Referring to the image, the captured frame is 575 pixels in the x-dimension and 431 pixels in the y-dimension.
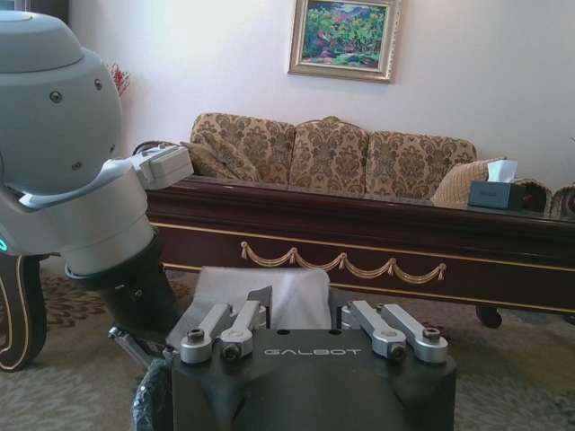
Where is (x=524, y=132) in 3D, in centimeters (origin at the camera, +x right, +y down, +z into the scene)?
(182.4, -64.7, 263.9)

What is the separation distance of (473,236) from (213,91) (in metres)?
2.466

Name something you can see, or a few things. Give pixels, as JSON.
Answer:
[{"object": "paper", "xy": [286, 291]}]

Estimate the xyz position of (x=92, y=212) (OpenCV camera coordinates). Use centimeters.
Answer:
(-12.3, -0.3, 22.6)

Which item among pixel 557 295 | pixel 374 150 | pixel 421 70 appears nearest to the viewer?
pixel 557 295

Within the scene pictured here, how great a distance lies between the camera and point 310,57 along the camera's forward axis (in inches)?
106.00

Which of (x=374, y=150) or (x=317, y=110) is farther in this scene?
(x=317, y=110)

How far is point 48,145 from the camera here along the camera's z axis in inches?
7.49

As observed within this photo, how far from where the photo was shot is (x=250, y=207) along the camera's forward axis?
0.758 metres

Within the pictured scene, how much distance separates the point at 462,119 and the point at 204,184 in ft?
8.382

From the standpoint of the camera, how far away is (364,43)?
104.51 inches

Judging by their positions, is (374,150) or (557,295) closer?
(557,295)

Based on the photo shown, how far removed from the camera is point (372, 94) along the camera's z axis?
270.1cm

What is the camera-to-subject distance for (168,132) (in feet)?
9.233

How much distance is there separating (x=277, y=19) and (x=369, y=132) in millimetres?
1138

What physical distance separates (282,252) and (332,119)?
201.2cm

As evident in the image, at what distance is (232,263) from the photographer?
790 mm

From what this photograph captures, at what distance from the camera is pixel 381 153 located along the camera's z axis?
7.991 feet
